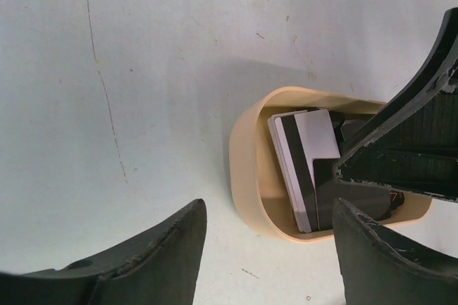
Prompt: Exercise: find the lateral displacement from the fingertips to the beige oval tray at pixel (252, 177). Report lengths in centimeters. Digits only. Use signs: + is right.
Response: -1.0

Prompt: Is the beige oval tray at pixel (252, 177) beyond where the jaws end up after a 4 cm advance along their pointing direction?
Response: no

